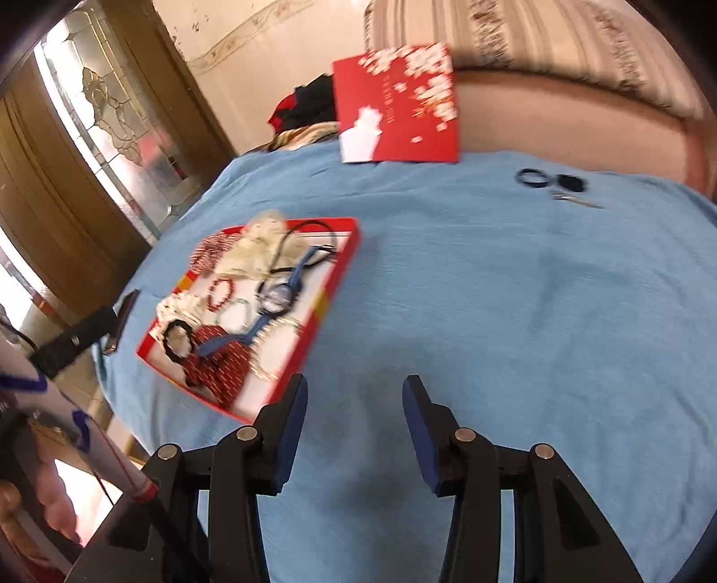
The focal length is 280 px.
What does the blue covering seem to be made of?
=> Fabric
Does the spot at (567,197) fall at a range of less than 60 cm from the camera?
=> yes
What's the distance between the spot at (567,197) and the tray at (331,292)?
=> approx 35.2 cm
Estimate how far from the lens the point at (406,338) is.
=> 23.9 cm, roughly.
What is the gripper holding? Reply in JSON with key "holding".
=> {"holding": null}
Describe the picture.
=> An open gripper is over a blue cloth-covered surface with a red-edged box of hair ties, bracelets and a watch, and a red floral panel stands at the back.
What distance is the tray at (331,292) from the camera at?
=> It's roughly 28.6 cm from the lens.
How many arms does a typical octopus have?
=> Eight
